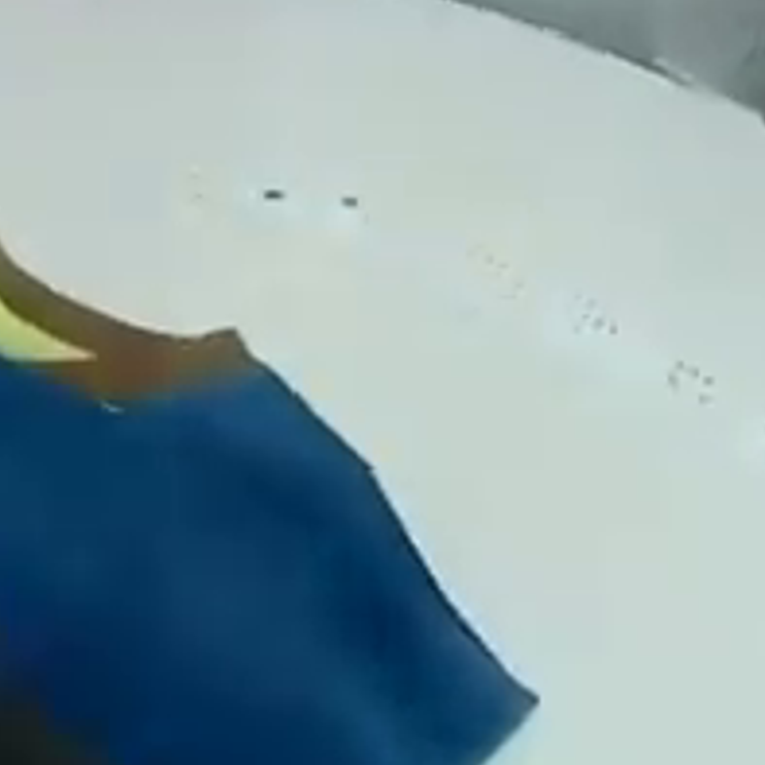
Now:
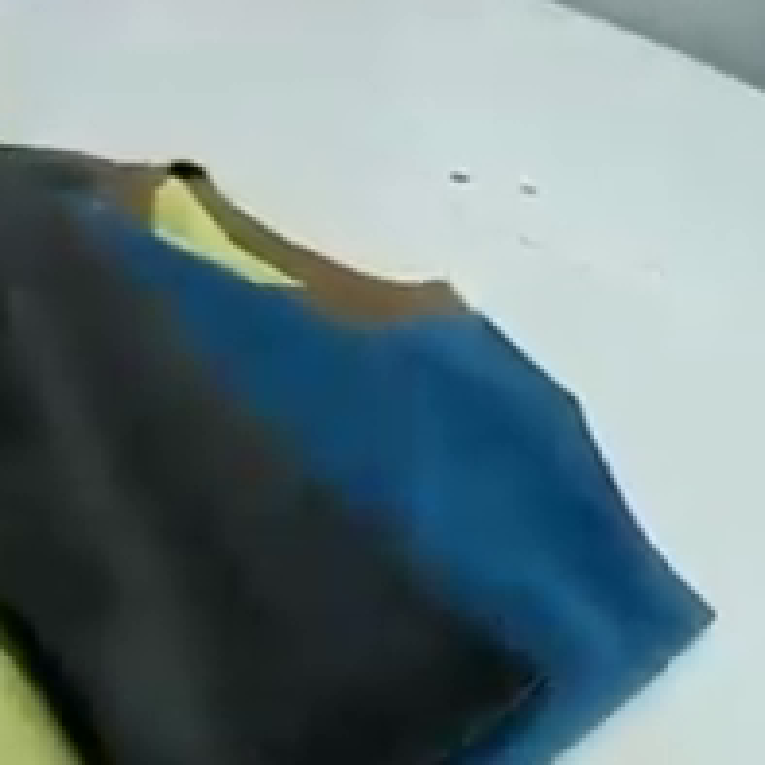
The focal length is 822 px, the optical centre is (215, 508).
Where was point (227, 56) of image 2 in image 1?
[45, 83]
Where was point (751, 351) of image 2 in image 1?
[605, 362]
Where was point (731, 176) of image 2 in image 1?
[592, 160]
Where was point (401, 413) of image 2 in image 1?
[174, 501]
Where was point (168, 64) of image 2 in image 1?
out of view
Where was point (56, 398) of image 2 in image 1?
out of view
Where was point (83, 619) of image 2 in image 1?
out of view
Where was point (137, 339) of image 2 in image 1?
out of view
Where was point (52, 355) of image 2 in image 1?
out of view
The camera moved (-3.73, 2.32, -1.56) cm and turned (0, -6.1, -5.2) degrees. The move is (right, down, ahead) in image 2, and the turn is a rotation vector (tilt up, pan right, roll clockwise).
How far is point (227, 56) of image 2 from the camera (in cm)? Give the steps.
Match in image 1: (45, 83)
Lens distortion: too large to triangulate
Depth by eye: about 45.0 cm
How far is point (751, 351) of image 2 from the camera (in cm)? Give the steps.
Match in image 1: (605, 362)
Lens distortion: too large to triangulate
Depth by eye: about 26.9 cm
